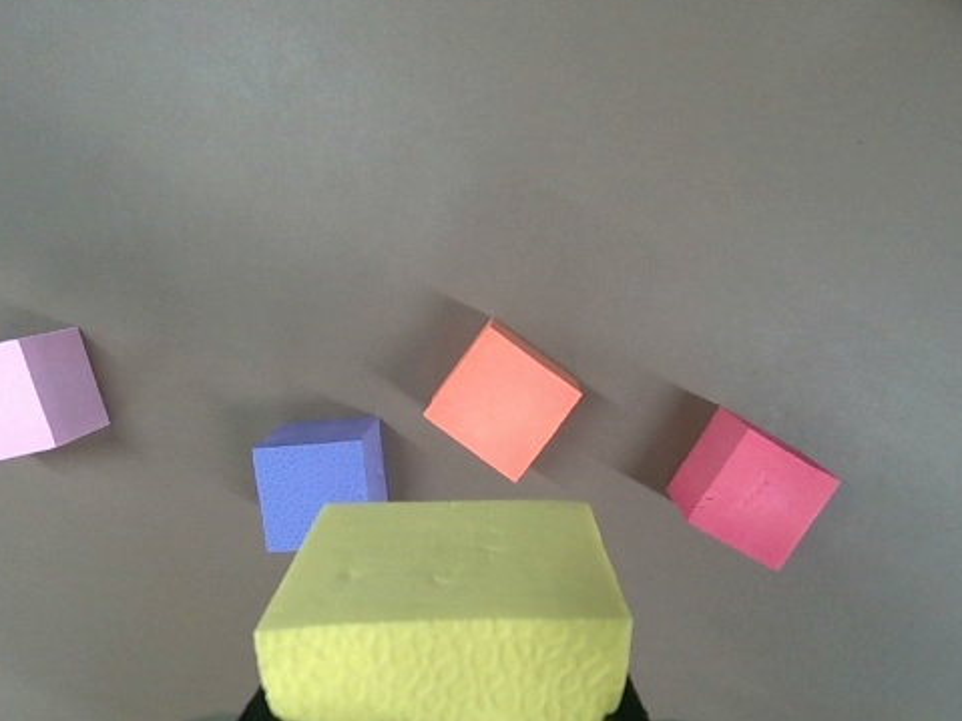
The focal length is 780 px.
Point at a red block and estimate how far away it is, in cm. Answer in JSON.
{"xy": [744, 489], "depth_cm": 42.0}
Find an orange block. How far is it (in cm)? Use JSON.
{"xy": [507, 394], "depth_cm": 41.1}
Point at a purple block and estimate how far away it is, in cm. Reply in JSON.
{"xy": [11, 398], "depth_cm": 41.9}
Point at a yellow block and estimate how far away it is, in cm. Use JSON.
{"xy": [444, 643], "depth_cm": 12.0}
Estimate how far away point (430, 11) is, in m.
0.43
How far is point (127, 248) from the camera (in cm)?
45.9
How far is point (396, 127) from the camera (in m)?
0.44
